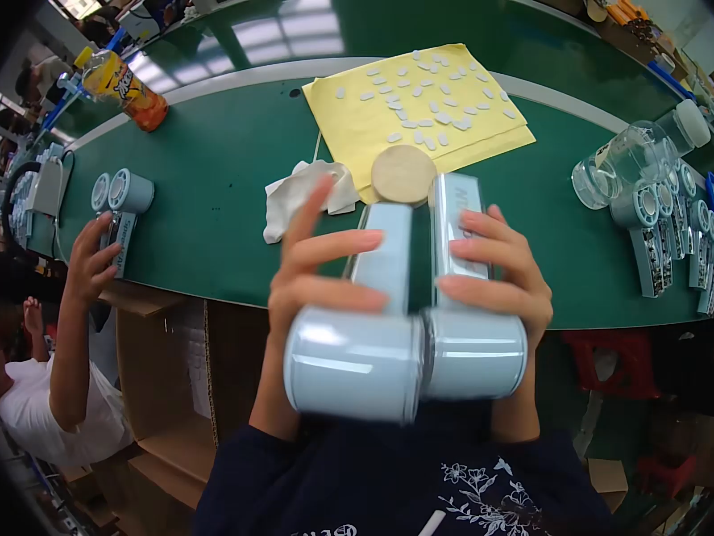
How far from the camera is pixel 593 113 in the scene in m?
0.498

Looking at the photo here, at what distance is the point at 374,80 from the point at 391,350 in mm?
313

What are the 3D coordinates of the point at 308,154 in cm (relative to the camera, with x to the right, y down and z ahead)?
(-5.5, -12.6, 28.6)

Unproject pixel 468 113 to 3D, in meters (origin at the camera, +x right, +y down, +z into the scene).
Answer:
(0.129, -0.183, 0.269)

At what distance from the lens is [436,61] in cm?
27.6

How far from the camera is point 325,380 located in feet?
0.345

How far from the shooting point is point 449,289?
139 millimetres

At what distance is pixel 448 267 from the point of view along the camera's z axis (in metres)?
0.159

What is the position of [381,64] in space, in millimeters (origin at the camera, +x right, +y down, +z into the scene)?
(28, -262, 282)

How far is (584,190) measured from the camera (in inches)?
9.20

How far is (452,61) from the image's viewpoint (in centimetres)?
27.4

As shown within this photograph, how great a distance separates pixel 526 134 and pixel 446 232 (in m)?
0.224

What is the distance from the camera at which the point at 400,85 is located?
0.915 ft

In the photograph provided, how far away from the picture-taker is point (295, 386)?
0.107 m
